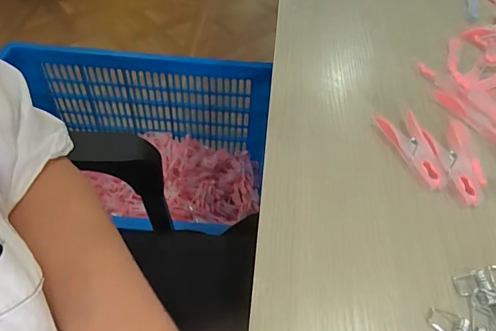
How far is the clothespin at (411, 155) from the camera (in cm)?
35.2
